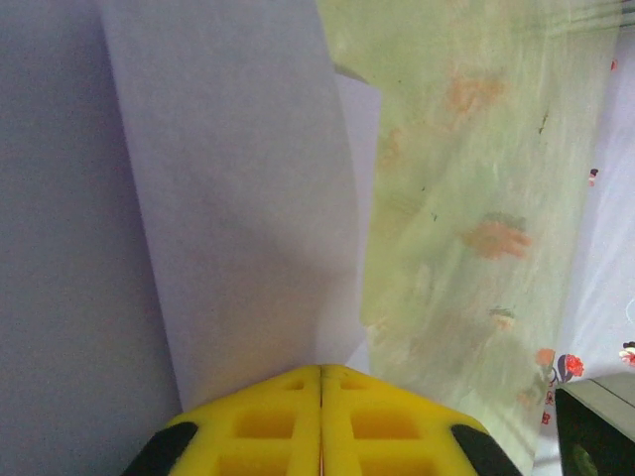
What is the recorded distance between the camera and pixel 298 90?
7.6cm

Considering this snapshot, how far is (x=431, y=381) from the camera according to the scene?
0.565 ft

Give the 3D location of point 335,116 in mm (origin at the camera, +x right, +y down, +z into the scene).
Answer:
(4, -27, 86)

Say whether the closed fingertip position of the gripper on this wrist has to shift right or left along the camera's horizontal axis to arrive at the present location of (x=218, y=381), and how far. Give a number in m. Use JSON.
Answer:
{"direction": "left", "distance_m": 0.020}

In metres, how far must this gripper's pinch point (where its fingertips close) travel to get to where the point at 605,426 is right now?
0.079

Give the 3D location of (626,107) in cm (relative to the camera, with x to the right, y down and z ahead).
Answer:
(46.8, -19.7, 58.4)

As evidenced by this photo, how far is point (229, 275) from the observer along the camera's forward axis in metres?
0.072

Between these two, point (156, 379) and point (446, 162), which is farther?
point (446, 162)

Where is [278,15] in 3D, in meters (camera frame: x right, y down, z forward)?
(-0.007, -0.041, 0.072)

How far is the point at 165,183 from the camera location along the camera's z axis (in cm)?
6.1

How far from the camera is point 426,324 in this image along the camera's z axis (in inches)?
6.23

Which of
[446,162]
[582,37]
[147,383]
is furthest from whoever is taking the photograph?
[582,37]

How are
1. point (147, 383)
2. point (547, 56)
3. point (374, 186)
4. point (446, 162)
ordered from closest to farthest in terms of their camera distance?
1. point (147, 383)
2. point (374, 186)
3. point (446, 162)
4. point (547, 56)

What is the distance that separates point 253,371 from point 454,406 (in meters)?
0.165

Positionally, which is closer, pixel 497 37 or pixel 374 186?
pixel 374 186

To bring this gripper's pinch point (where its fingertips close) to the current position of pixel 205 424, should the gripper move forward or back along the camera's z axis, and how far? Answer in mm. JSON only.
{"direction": "back", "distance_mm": 32}

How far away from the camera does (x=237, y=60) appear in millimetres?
66

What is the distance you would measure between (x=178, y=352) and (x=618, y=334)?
68.0cm

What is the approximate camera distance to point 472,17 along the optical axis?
0.149 meters

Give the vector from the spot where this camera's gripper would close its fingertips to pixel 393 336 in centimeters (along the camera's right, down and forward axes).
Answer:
(2.5, 0.5, 4.1)

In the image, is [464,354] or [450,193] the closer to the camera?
[450,193]

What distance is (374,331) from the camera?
0.125 m

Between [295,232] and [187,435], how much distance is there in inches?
1.64

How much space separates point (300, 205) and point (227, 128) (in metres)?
0.023

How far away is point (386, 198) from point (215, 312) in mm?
67

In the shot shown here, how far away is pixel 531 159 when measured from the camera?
259mm
